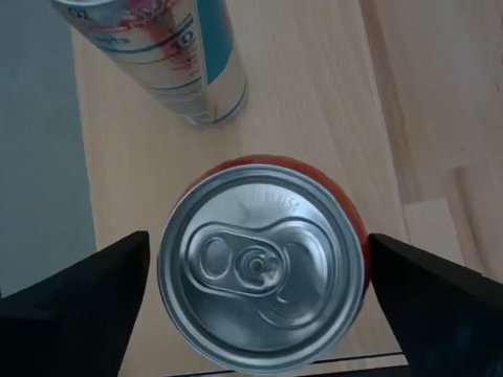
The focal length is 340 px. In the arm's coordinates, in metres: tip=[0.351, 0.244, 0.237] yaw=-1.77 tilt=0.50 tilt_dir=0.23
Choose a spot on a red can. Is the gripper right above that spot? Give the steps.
Red can: at (261, 278)
Where the gripper would land: (268, 251)
Gap right in the image ~ 0.001 m
Gap up in the image ~ -0.006 m
Image right, in the arm's axes = (cos(yaw), sin(yaw)) = (cos(-1.77), sin(-1.77)) = (-0.198, -0.980)
Image up, in the arm's axes = (-sin(yaw), cos(yaw)) = (0.980, -0.198)
Move = gap right * image right + gap up * image up = 0.001 * (-0.198, -0.980) + (-0.006) * (0.980, -0.198) = (-0.006, 0.000) m
Goal = tip + move = (0.351, 0.244) + (-0.006, 0.000) = (0.345, 0.244) m
Distance to move = sqrt((-0.006)**2 + 0.000**2) = 0.006 m
Lined up (within 0.02 m)? 0.006 < 0.02, so yes
